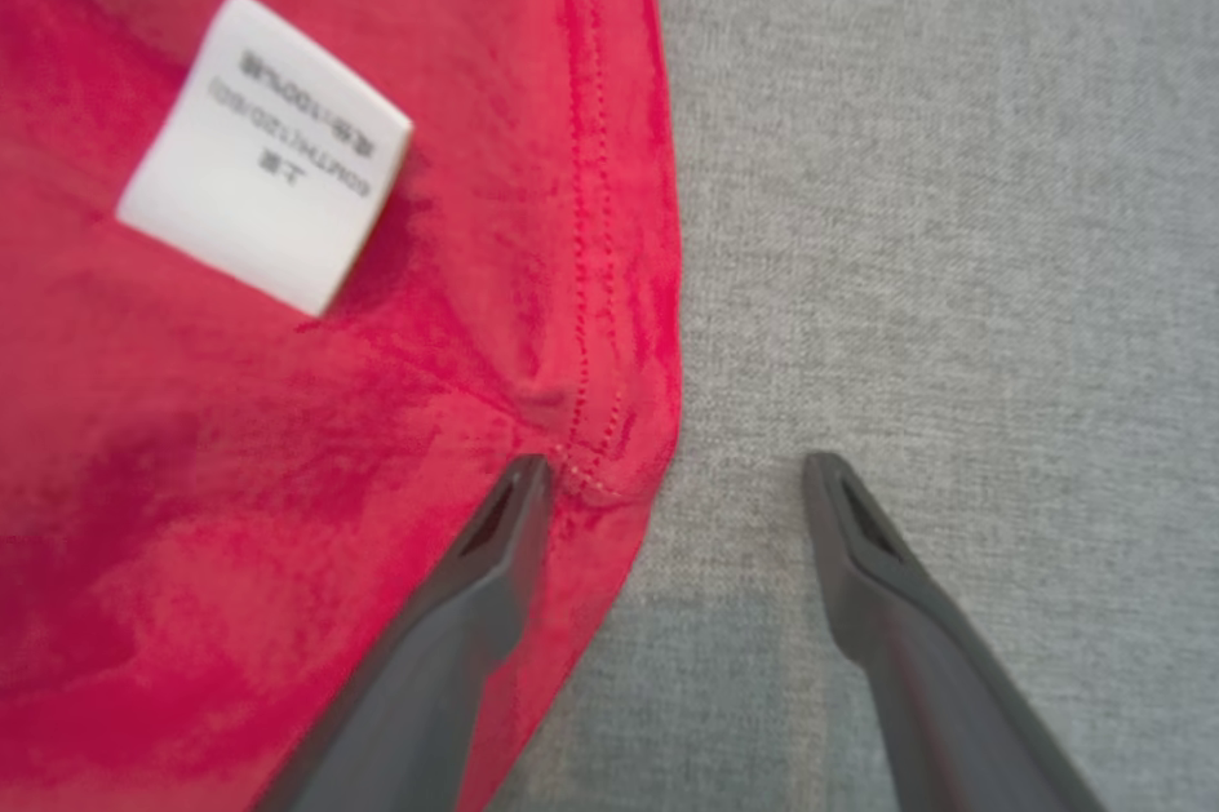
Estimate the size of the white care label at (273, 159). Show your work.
True span: about 3.0 cm
Edges: (217, 268), (328, 53)
Apparent span = sqrt((328 - 217)^2 + (268 - 53)^2) = 242 px
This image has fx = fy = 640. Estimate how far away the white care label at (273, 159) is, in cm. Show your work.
Depth = focal length * true span / apparent span = 640 * 3.0 / 242 = 7.9 cm
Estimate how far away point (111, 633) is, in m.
0.088
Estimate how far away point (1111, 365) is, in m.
0.109
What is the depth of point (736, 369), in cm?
10.5
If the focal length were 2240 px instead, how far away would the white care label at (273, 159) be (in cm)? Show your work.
Depth = focal length * true span / apparent span = 2240 * 3.0 / 242 = 27.8 cm
